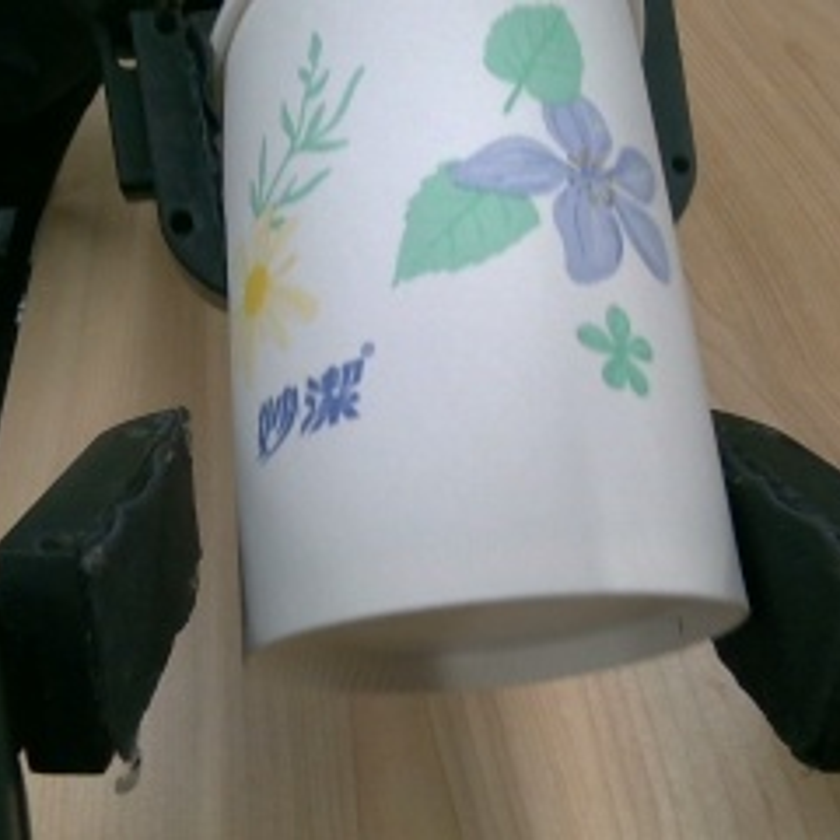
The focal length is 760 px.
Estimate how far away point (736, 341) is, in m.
0.242
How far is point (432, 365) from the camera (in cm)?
6.5
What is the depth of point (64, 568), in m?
0.063
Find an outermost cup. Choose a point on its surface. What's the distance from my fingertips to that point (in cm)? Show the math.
Where the fingertips would meet: pixel (429, 477), depth ~ 11.2 cm
Outermost cup: pixel (488, 526), depth ~ 5.9 cm
Forward = object depth - fingertip depth = 5.9 - 11.2 = -5.3 cm
Right of the fingertips ~ 0.0 cm
Down from the fingertips ~ 0.0 cm
Straight-line distance = sqrt(forward**2 + right**2 + down**2) = sqrt((-5.3)**2 + 0.0**2 + 0.0**2) = 5.3 cm
